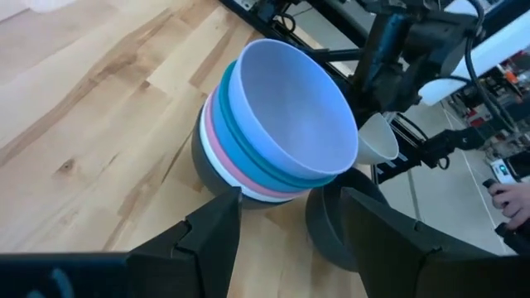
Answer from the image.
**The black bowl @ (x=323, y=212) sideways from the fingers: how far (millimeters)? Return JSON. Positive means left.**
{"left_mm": -56}

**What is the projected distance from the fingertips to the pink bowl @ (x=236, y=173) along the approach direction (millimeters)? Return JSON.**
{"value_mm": 120}

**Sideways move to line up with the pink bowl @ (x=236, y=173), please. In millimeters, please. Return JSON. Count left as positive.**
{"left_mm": 38}

